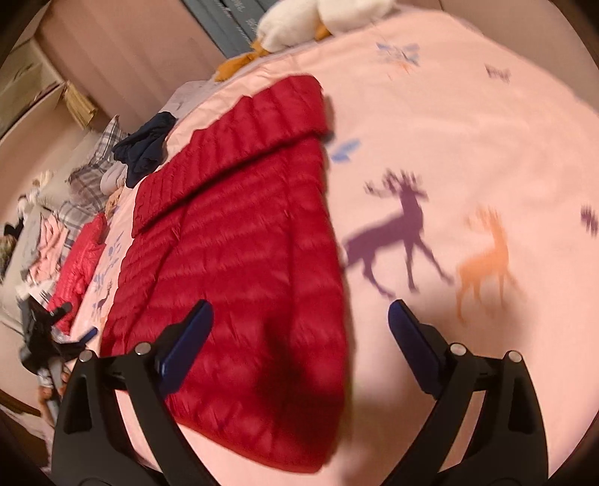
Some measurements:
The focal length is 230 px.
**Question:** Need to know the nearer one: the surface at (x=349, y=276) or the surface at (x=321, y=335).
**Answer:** It looks like the surface at (x=321, y=335) is nearer.

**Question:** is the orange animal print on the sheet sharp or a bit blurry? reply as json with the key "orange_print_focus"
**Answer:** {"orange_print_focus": "a bit blurry"}

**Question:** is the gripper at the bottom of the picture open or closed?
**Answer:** it's open, with a wide gap between its two fingers.

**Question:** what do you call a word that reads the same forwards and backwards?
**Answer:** it's called a palindrome.

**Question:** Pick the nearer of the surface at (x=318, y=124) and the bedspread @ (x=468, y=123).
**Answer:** The bedspread @ (x=468, y=123) is closer.

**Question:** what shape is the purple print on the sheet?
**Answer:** a deer with antlers

